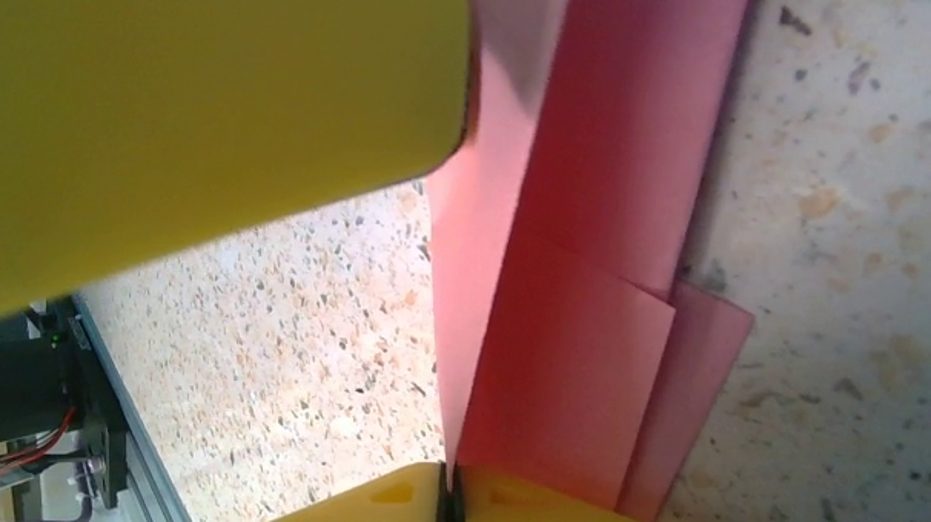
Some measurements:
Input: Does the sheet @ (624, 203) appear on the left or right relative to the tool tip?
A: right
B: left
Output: A
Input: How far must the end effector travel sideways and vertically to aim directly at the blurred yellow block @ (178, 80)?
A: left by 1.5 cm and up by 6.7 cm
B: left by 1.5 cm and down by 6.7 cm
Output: A
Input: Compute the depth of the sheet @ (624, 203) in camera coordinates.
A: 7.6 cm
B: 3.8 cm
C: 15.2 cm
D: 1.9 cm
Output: A
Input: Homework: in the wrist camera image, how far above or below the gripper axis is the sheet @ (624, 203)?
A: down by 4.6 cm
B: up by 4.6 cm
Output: B
